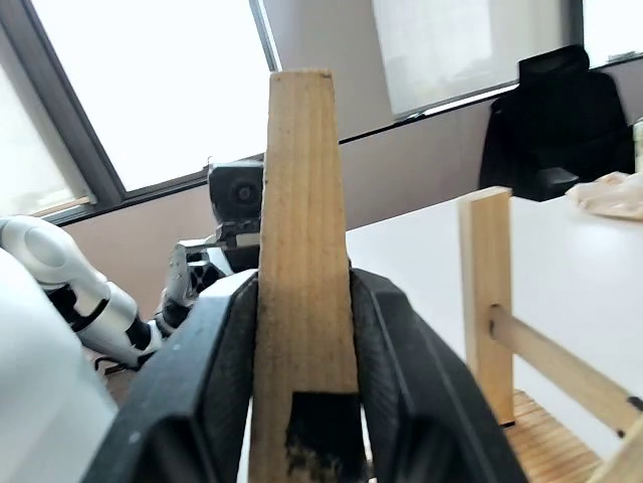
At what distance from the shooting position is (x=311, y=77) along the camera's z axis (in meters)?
0.120

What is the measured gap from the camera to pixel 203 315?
6.9 centimetres

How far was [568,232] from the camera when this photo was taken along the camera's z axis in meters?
0.574

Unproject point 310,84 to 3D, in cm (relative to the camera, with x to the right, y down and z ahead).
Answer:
(-0.1, -6.8, 11.9)

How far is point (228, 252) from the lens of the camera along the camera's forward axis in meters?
0.214

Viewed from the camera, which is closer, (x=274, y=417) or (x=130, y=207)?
(x=274, y=417)

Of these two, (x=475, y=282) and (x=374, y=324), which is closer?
(x=374, y=324)

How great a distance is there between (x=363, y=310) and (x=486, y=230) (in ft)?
0.617

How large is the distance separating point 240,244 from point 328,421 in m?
0.155

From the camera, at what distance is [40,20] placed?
111.5 centimetres

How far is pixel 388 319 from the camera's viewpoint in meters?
0.067

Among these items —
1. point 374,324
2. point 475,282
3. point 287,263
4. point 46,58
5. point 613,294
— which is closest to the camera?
point 374,324

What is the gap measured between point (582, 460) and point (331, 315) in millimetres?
286

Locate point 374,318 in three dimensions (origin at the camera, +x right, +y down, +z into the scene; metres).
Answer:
(0.014, 0.014, 0.070)

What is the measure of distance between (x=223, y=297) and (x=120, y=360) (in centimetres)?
39.6

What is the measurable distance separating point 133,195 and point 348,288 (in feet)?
4.978

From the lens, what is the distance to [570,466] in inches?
9.06

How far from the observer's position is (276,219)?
102 mm

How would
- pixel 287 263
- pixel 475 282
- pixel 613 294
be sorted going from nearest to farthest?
pixel 287 263
pixel 475 282
pixel 613 294

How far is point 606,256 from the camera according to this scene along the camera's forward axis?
1.588ft

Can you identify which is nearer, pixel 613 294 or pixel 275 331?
pixel 275 331

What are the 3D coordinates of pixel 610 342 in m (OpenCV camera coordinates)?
(0.337, 0.095, 0.345)

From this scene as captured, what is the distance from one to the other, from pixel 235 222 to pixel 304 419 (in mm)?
165
